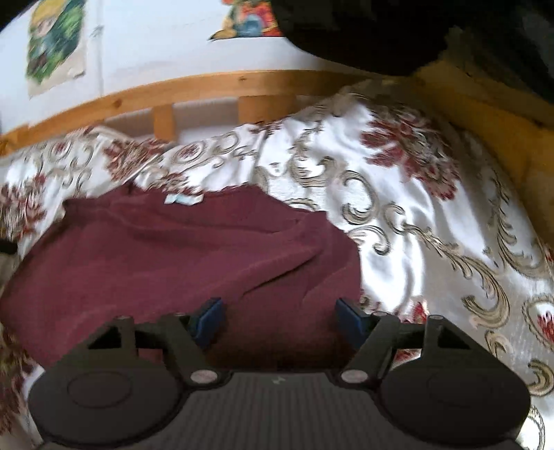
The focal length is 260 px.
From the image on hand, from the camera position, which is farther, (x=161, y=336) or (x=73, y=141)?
(x=73, y=141)

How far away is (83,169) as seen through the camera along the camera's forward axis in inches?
15.88

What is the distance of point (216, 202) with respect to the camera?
30.0 cm

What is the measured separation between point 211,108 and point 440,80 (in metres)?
0.47

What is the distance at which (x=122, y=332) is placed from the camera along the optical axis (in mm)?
73

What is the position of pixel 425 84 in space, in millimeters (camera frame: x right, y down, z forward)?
(303, -326, 398)

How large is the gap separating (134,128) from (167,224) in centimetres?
35.6

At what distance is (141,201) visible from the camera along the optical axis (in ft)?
1.04

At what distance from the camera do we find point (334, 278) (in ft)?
0.64

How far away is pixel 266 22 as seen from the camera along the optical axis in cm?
41.1

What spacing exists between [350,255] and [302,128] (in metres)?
0.24

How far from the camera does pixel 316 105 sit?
405 mm

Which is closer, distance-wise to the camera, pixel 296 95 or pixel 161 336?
pixel 161 336

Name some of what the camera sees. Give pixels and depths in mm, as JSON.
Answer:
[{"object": "white wall", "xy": [155, 45], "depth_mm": 411}]

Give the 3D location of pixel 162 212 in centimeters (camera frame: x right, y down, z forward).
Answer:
(-14.9, -3.8, 30.2)

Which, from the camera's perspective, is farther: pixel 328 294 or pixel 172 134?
pixel 172 134

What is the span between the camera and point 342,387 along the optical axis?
0.170 feet

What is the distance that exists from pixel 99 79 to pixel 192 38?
0.853 feet
